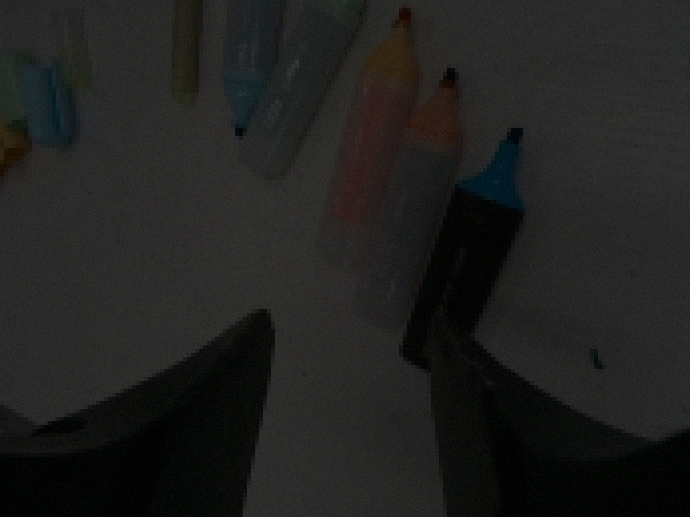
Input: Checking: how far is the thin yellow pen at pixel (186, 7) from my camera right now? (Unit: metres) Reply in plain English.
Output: 0.260 m or so.
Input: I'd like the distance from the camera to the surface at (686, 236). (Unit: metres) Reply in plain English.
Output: It's 0.186 m away.
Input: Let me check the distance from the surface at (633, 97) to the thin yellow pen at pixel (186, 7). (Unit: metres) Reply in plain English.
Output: That's roughly 0.195 m.
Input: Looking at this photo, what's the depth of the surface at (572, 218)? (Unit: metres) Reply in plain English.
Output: I'd say 0.203 m.
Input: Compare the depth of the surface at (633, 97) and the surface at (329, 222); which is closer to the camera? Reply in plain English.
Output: That's the surface at (633, 97).
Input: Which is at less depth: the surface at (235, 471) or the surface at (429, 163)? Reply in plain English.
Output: The surface at (235, 471) is the nearer one.
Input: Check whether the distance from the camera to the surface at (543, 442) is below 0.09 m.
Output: Yes.
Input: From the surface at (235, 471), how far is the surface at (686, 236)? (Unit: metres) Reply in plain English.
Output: roughly 0.164 m
